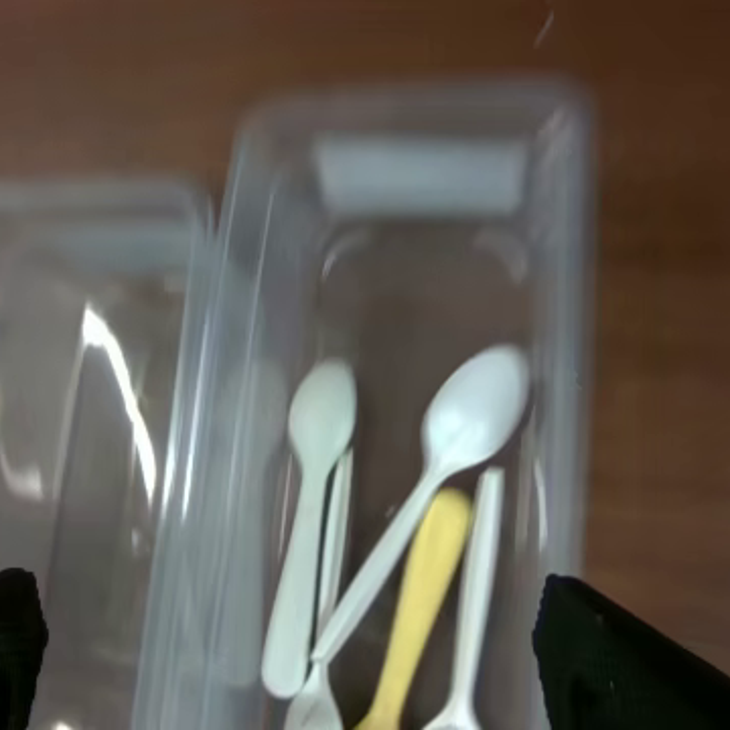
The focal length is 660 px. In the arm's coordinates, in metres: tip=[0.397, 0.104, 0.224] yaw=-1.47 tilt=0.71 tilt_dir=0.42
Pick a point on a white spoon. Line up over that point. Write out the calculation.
White spoon: at (477, 408)
Where the gripper would land: (417, 549)
Gap right in the image: about 0.030 m
Gap up in the image: about 0.064 m
Image right, in the arm's axes = (cos(yaw), sin(yaw)) = (cos(-1.47), sin(-1.47)) = (0.101, -0.995)
Image up, in the arm's axes = (-sin(yaw), cos(yaw)) = (0.995, 0.101)
Move = gap right * image right + gap up * image up = 0.030 * (0.101, -0.995) + 0.064 * (0.995, 0.101) = (0.067, -0.023) m
New position = tip + move = (0.397, 0.104) + (0.067, -0.023) = (0.464, 0.081) m
Distance to move = sqrt(0.067^2 + (-0.023)^2) = 0.071 m
Lined up before moving (within 0.02 m)? 0.071 >= 0.02, so no
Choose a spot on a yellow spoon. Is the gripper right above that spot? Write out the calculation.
Yellow spoon: at (441, 536)
Where the gripper would land: (417, 549)
Gap right in the image: about 0.011 m
Gap up in the image: about 0.006 m
Image right, in the arm's axes = (cos(yaw), sin(yaw)) = (cos(-1.47), sin(-1.47)) = (0.101, -0.995)
Image up, in the arm's axes = (-sin(yaw), cos(yaw)) = (0.995, 0.101)
Move = gap right * image right + gap up * image up = 0.011 * (0.101, -0.995) + 0.006 * (0.995, 0.101) = (0.007, -0.010) m
New position = tip + move = (0.397, 0.104) + (0.007, -0.010) = (0.404, 0.094) m
Distance to move = sqrt(0.007^2 + (-0.010)^2) = 0.012 m
Lined up (within 0.02 m)? 0.012 < 0.02, so yes
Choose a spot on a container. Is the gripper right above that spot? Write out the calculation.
Container: at (408, 205)
Where the gripper would land: (417, 549)
Gap right in the image: about 0.003 m
Gap up in the image: about 0.167 m
Image right, in the arm's axes = (cos(yaw), sin(yaw)) = (cos(-1.47), sin(-1.47)) = (0.101, -0.995)
Image up, in the arm's axes = (-sin(yaw), cos(yaw)) = (0.995, 0.101)
Move = gap right * image right + gap up * image up = 0.003 * (0.101, -0.995) + 0.167 * (0.995, 0.101) = (0.166, 0.014) m
New position = tip + move = (0.397, 0.104) + (0.166, 0.014) = (0.563, 0.118) m
Distance to move = sqrt(0.166^2 + 0.014^2) = 0.167 m
Lined up (within 0.02 m)? 0.167 >= 0.02, so no
